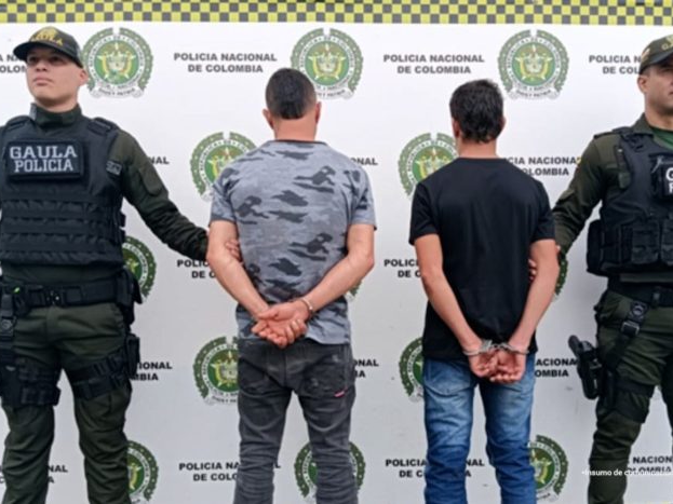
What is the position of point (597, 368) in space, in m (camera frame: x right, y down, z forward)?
(1.08, 0.48, 2.77)

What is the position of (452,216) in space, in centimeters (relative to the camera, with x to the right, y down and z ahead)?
(40, -12, 237)

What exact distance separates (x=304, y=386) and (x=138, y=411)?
50.9 inches

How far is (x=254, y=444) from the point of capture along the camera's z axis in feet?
7.65

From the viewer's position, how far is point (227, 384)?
3280mm

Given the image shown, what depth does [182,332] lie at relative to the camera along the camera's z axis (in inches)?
128

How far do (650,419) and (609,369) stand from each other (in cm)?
81

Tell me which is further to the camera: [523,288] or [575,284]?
[575,284]

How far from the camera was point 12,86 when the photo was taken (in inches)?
125

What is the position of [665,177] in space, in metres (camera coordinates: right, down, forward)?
(1.30, -0.29, 2.64)

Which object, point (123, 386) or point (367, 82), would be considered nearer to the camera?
point (123, 386)

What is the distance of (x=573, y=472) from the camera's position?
3.31 meters

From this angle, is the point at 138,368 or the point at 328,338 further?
the point at 138,368

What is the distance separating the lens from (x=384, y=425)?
10.8ft

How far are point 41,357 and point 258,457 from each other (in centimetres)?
96

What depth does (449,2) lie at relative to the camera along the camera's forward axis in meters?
3.17

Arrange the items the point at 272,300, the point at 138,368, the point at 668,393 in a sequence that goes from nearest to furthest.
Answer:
the point at 272,300 → the point at 668,393 → the point at 138,368

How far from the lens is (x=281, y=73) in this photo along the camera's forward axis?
92.4 inches

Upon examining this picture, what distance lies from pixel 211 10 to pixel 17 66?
92cm

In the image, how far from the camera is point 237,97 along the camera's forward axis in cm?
320

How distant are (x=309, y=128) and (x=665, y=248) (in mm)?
1474

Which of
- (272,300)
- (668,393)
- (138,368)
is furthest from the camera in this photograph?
(138,368)

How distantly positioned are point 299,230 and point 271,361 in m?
0.46
